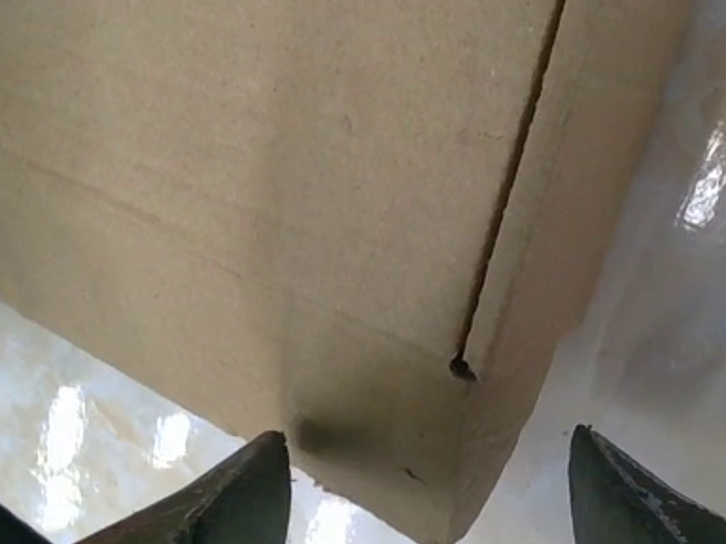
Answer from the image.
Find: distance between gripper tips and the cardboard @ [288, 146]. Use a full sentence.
The cardboard lies roughly 6.4 centimeters from the fingertips.
